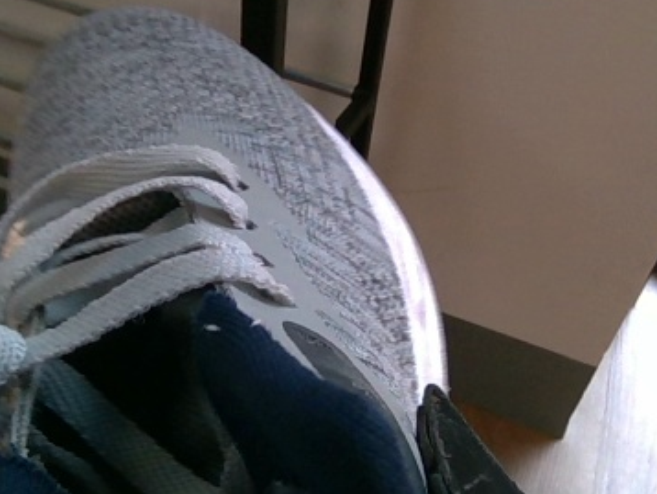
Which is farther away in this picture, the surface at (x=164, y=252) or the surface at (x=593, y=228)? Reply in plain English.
The surface at (x=593, y=228) is the more distant one.
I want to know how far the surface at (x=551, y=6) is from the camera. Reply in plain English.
Roughly 45.8 cm.
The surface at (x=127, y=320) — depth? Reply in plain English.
The camera is 10.3 cm from the surface at (x=127, y=320).
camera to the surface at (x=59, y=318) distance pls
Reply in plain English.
Depth: 10.4 cm.
